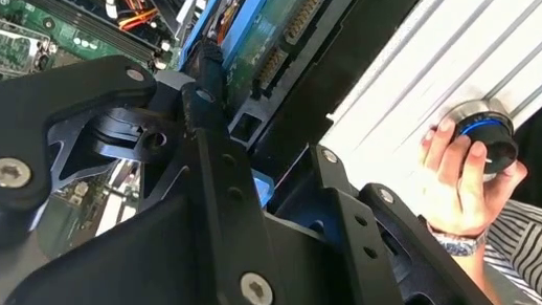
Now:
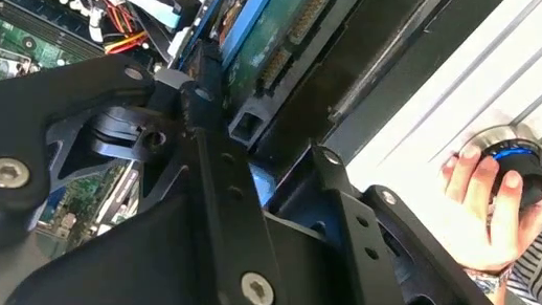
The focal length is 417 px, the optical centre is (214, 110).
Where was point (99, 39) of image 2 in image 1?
[114, 15]
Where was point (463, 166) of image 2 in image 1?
[439, 138]
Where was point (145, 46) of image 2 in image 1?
[153, 25]
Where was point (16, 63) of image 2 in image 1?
[36, 41]
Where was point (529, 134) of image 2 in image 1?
[501, 108]
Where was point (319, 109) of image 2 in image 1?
moved
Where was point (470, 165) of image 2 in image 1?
[446, 137]
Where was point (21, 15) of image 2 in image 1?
out of view
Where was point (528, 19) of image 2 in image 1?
[496, 2]
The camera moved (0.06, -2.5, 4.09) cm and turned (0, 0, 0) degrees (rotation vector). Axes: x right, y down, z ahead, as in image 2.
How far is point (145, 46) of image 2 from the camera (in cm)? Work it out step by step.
Same point in image 1: (153, 25)
Lens distortion: small
Without the rotation = (153, 25) rotated by (0, 0, 0) degrees = (153, 25)
Parallax in y = 25 - 46 = -21 px
Pixels from centre = 25 - 110 = -85 px
Depth = (focal length * move down - pixels from centre * move ahead) / parallax = (417 * (-2.5) - (-85) * 4.09) / (-21) = (-1042.5 - (-347.65)) / (-21) = -694.85 / (-21) = 33.1 cm
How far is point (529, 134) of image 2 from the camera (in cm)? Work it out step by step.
Same point in image 1: (501, 108)
Lens distortion: too large to triangulate
Depth: about 39.6 cm
